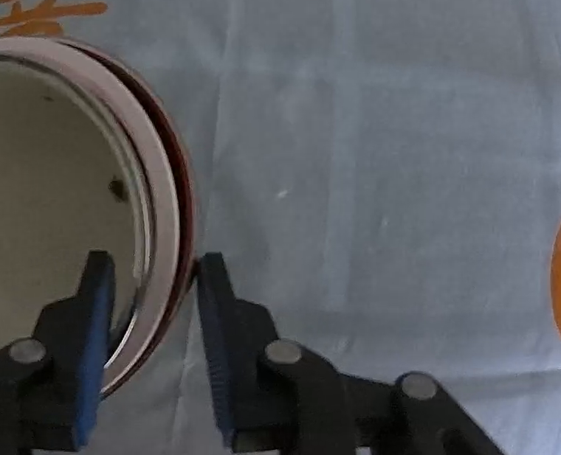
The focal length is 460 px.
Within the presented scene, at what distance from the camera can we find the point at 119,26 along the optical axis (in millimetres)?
190

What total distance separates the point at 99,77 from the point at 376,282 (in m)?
0.128

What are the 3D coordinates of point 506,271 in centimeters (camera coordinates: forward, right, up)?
(18.2, 10.1, -2.2)

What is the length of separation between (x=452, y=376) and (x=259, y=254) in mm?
99

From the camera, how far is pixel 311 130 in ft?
0.611

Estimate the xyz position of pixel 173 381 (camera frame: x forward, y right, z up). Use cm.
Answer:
(17.0, -3.9, -6.2)

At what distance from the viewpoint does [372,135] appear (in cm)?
18.7

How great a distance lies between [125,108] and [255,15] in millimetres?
113

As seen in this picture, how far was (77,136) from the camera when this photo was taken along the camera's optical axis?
0.139 m

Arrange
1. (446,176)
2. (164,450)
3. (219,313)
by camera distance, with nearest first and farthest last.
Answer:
(219,313)
(164,450)
(446,176)

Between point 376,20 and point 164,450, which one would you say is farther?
point 376,20

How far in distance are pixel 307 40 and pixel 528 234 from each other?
13.5cm

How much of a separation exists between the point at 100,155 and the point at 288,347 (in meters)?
0.094

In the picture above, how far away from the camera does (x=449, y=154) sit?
188 millimetres

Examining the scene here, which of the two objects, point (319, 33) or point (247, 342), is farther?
point (319, 33)

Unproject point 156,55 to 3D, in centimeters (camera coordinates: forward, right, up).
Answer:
(18.9, -5.4, 7.8)

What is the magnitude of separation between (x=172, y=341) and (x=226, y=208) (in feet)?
0.189

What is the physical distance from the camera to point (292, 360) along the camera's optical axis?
8.6 centimetres

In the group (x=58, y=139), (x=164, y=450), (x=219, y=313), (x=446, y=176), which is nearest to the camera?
(x=219, y=313)

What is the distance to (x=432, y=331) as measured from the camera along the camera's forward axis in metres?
0.177

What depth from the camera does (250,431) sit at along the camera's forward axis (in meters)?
0.075

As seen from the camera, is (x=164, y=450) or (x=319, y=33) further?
(x=319, y=33)

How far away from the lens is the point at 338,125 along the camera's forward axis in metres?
0.187
